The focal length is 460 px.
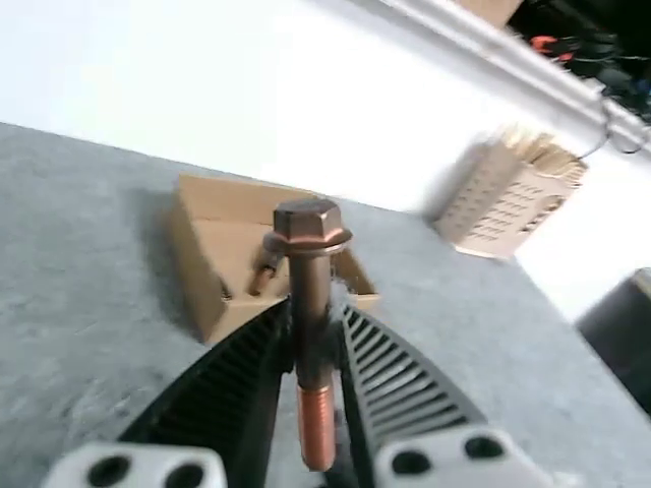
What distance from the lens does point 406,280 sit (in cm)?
56.9

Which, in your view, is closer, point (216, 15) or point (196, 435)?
point (196, 435)

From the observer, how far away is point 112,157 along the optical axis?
466 millimetres

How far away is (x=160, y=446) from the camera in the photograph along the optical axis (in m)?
0.081

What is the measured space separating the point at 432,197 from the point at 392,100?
8.14 inches

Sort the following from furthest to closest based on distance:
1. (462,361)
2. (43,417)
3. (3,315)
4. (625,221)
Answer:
1. (625,221)
2. (462,361)
3. (3,315)
4. (43,417)

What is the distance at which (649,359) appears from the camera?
1.265 metres

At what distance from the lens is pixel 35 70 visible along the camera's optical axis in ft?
1.322

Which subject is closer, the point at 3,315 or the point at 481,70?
the point at 3,315

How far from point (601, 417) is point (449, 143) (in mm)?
404

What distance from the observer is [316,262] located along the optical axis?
113 mm

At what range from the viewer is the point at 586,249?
3.429 feet

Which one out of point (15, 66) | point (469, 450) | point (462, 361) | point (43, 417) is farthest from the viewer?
point (462, 361)

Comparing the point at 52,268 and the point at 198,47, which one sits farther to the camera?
the point at 198,47

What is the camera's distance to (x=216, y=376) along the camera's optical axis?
0.100m

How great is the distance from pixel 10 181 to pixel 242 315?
0.224 m

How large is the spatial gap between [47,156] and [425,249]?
47.4cm

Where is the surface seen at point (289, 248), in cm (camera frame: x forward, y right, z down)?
(11.1, -0.9, 0.1)

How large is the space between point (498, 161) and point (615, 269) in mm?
738

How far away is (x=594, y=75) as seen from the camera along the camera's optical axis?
701 mm

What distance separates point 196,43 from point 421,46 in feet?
0.853

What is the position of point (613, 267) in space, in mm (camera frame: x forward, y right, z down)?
(1172, 733, 59)

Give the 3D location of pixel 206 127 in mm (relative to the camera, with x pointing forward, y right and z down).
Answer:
(506, -131, -129)
